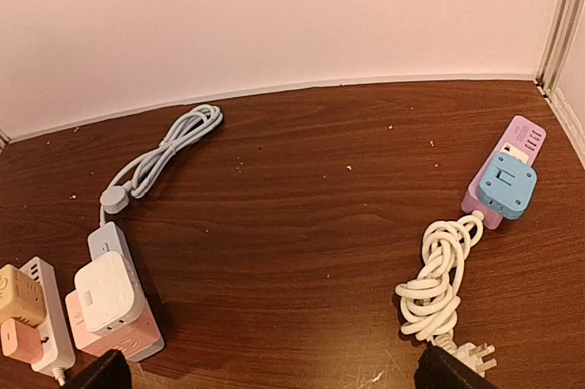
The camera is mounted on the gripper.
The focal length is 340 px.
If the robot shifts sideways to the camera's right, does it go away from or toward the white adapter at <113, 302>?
away from
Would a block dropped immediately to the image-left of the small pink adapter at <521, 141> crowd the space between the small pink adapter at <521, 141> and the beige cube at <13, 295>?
yes
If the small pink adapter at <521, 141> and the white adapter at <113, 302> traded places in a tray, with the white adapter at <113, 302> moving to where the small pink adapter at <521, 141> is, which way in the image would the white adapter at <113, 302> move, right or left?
right
